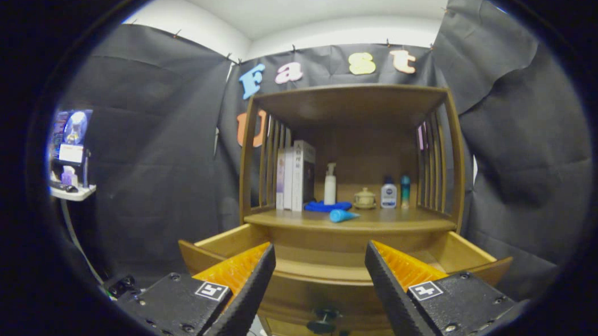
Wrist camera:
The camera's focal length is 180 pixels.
distance from camera to the countertop at column 404, row 220?
=> ~39.5 cm
distance from camera to the blue cone at column 343, row 215?
=> ~43.5 cm
distance from camera to the surface at column 235, row 227?
=> ~123.1 cm
